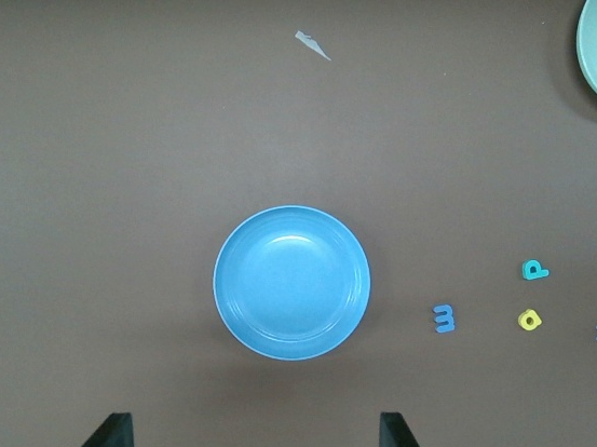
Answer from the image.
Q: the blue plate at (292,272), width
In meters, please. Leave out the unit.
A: 0.198
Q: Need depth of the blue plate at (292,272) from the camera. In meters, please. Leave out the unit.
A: 0.550
